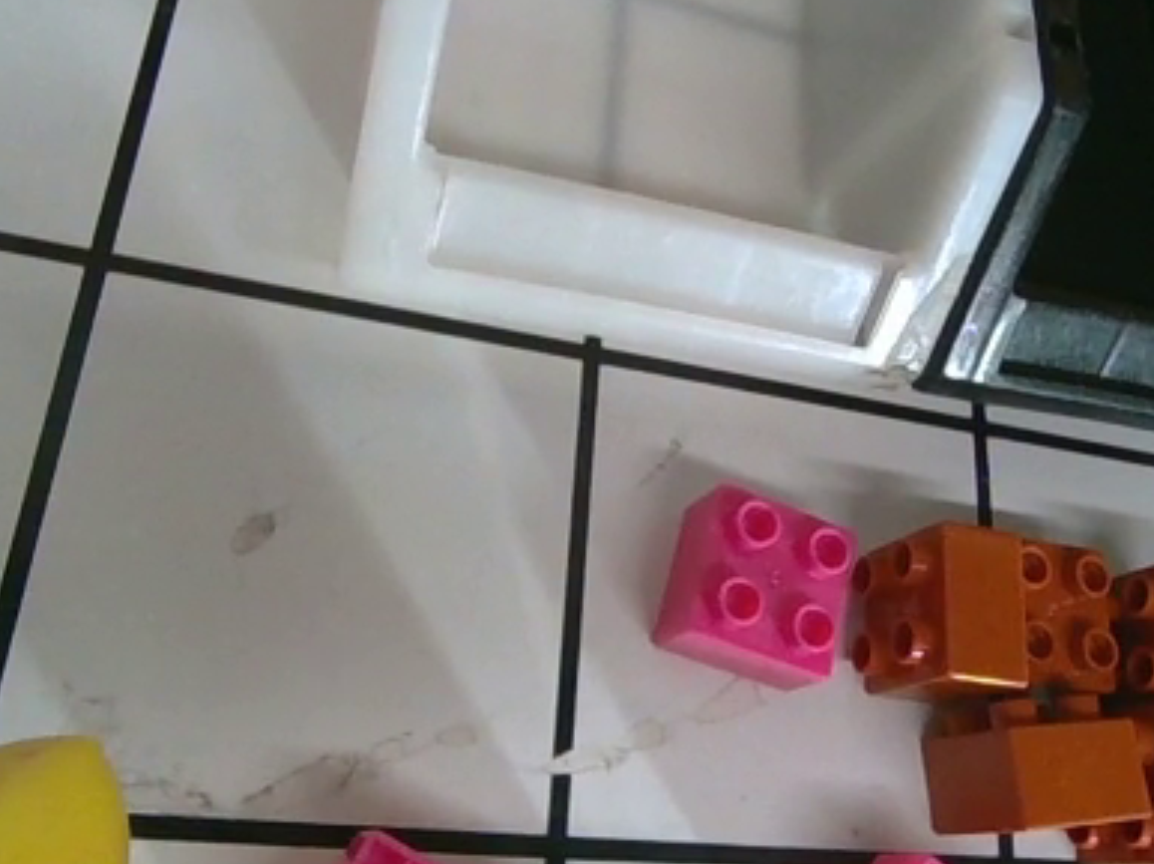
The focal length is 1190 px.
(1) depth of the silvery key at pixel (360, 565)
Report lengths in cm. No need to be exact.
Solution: Silvery key not found
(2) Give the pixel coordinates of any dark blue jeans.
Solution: Not in view
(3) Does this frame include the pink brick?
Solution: Yes
